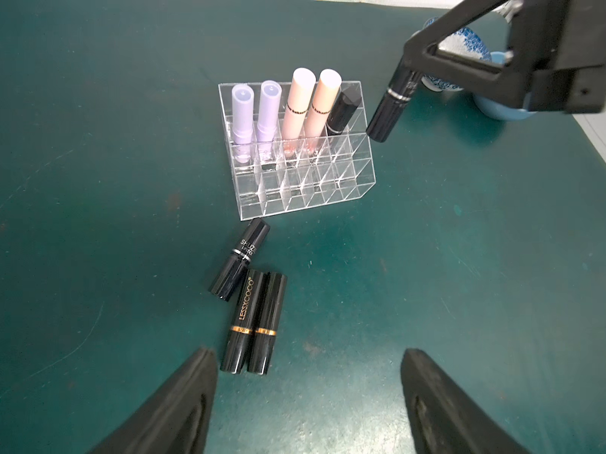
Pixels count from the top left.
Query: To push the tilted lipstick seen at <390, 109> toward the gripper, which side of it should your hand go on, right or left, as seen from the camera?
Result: Right.
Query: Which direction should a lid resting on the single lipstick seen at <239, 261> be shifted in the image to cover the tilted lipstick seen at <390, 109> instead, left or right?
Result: Right.
